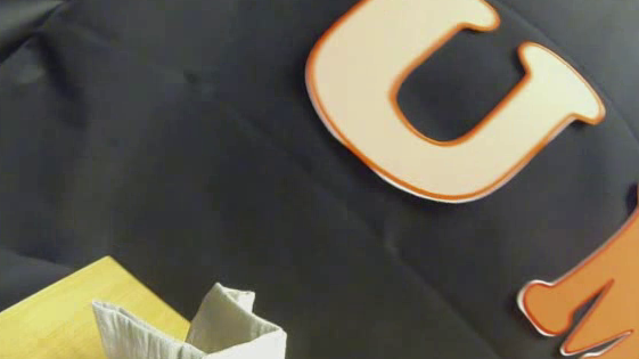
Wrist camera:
The distance from the camera to the spot at (327,247) is 18.4 inches.
The spot at (562,121) lies at roughly 14.6 inches from the camera.
The spot at (256,76) and the spot at (327,247) are 10.4 inches apart.
The photo places the spot at (256,76) at a depth of 17.2 inches.
